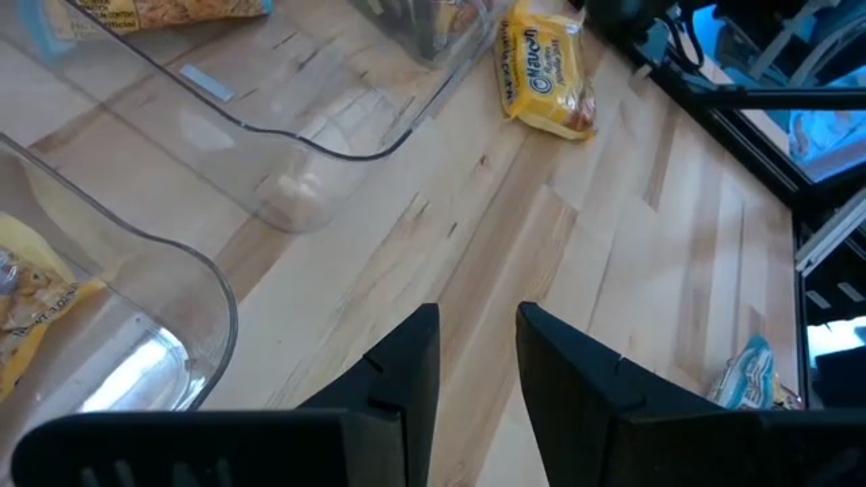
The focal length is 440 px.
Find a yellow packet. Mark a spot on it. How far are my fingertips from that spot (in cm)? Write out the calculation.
Where the fingertips would meet: at (477, 325), depth ≈ 11.0 cm
Yellow packet: at (545, 89), depth ≈ 39.4 cm
Forward = object depth - fingertip depth = 39.4 - 11.0 = 28.4 cm
Right of the fingertips ≈ 8.8 cm
Down from the fingertips ≈ -16.2 cm
Straight-line distance = √(forward² + right² + down²) = √(28.4² + 8.8² + (-16.2)²) = 33.9 cm
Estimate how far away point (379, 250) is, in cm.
29.5
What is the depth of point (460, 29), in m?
0.389
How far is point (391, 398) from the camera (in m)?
0.061
